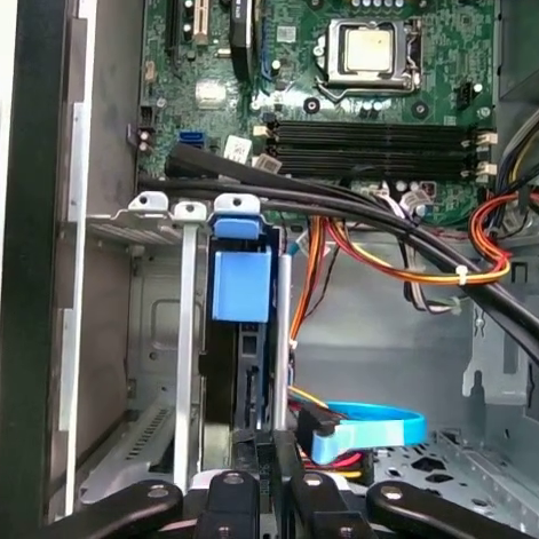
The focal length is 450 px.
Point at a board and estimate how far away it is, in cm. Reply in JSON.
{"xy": [457, 30], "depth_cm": 31.1}
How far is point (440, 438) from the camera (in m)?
0.306
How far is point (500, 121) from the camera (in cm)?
31.7
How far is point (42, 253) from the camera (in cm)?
15.8
